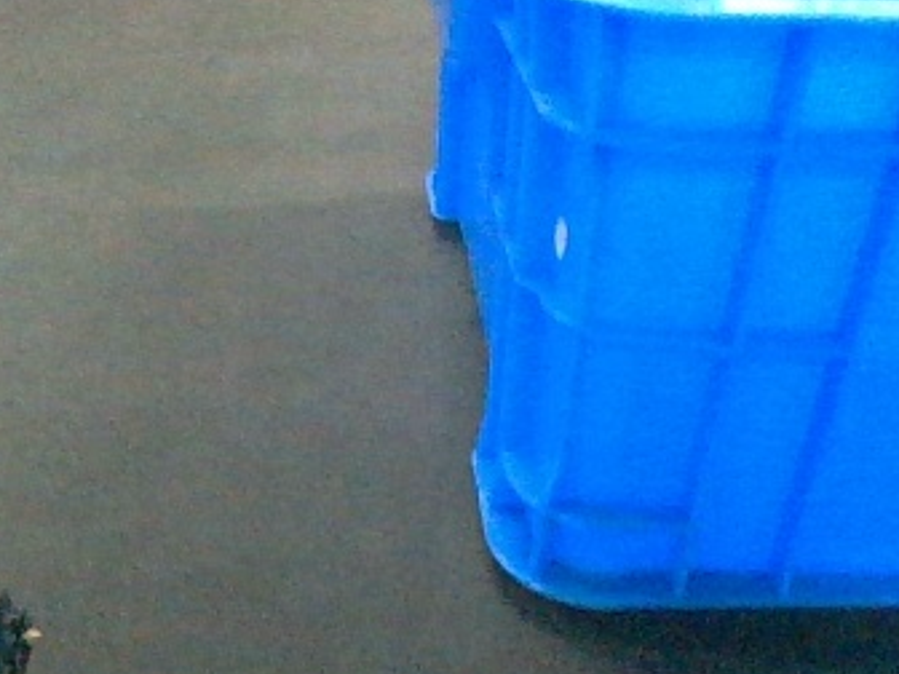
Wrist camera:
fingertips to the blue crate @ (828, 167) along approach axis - 15.5 cm
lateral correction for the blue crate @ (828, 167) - Right 8.7 cm
